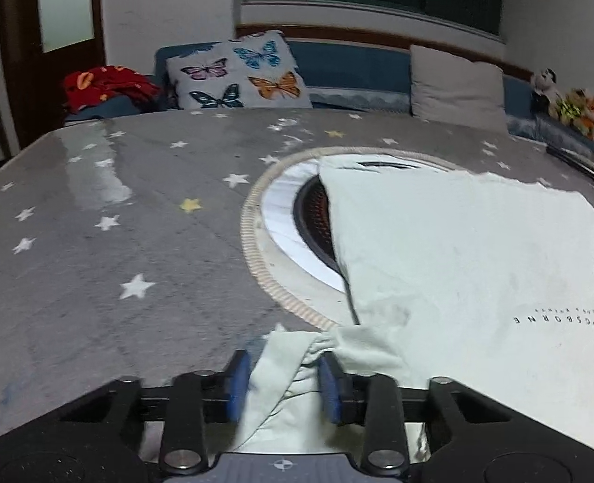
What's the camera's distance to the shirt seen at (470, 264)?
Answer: 249 millimeters from the camera.
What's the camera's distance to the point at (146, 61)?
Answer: 1711 millimeters from the camera.
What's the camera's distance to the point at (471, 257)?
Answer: 257 millimeters from the camera.
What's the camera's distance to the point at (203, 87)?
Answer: 1413 millimeters from the camera.
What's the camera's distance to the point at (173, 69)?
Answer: 1473 millimeters from the camera.
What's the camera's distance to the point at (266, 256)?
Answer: 249 millimeters from the camera.
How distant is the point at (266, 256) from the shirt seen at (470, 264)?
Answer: ~157 millimeters
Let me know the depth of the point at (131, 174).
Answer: Estimated at 354 millimeters.
